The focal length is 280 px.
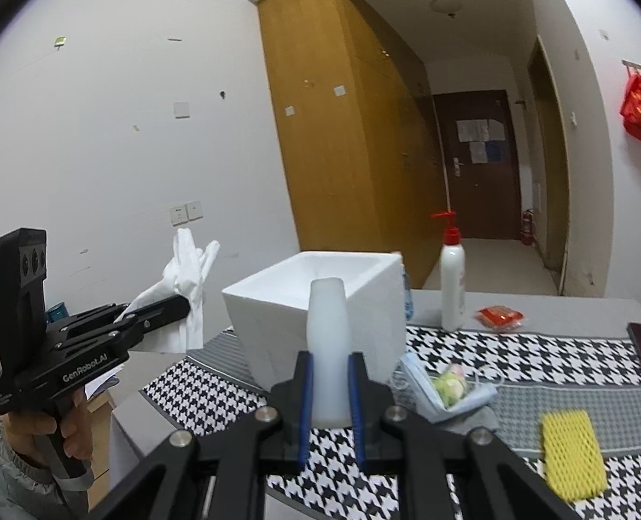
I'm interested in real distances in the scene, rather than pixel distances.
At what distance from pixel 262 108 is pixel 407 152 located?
115.8 centimetres

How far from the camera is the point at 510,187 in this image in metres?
3.03

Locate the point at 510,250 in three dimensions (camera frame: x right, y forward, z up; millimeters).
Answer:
(2265, 2832, 163)

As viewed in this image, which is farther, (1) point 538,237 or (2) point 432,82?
(2) point 432,82

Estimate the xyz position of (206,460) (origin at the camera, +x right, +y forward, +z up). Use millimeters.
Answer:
(-32, 58, -53)

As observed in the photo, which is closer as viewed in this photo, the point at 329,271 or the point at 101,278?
the point at 329,271

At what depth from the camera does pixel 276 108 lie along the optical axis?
164.6 centimetres

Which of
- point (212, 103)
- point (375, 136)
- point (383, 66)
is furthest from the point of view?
point (383, 66)

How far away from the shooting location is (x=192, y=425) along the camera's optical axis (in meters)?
0.32

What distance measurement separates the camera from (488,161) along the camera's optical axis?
309.5cm

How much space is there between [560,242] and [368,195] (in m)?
2.09

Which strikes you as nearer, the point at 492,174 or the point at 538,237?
the point at 538,237

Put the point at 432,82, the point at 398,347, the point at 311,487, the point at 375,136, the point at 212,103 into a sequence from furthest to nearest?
the point at 432,82, the point at 375,136, the point at 212,103, the point at 398,347, the point at 311,487

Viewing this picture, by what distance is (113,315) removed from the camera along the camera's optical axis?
0.18m

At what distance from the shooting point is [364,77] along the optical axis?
4.725 ft

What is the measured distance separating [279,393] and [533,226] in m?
3.88

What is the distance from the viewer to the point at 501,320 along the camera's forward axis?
391 mm

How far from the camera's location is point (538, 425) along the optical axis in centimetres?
20.6

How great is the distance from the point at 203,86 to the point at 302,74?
0.60 meters

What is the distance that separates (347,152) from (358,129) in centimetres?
14.9

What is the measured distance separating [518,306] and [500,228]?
3.53 metres

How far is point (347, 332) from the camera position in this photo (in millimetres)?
133

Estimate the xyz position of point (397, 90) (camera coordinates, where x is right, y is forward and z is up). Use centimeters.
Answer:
(61.1, 195.7, 140.9)
